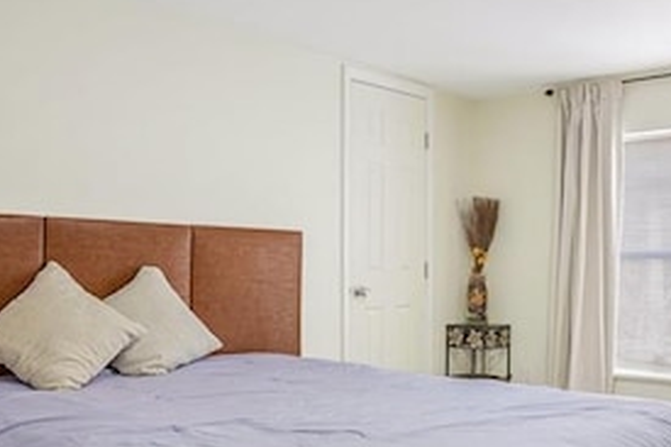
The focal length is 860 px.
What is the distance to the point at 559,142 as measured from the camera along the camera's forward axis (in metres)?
5.35

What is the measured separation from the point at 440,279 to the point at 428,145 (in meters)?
0.89

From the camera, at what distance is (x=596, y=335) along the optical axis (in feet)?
16.6

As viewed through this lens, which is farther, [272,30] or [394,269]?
[394,269]

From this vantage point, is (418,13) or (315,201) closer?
(418,13)

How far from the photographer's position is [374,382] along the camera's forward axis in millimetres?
3227

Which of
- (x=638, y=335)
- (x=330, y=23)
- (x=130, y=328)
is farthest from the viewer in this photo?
(x=638, y=335)

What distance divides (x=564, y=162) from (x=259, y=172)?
1999mm

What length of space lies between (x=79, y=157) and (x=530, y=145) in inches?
118

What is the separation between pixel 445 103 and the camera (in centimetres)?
571

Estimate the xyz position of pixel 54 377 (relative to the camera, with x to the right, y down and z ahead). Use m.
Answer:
(-0.97, 0.54, 3.14)

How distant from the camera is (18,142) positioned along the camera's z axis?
3571 millimetres

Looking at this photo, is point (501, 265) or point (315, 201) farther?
point (501, 265)

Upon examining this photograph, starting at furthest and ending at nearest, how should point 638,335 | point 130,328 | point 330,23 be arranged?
1. point 638,335
2. point 330,23
3. point 130,328

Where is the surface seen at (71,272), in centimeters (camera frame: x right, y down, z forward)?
(-106, 20, 365)

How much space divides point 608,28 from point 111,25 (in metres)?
2.31

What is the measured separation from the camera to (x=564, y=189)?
5260 millimetres

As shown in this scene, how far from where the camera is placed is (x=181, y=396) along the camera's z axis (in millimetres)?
3007

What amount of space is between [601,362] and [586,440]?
2.91 meters

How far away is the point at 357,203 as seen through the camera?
501cm

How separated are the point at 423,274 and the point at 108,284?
231 centimetres

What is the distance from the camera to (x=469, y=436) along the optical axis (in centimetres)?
234

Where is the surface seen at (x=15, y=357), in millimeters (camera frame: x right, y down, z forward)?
(-1126, 480, 3215)
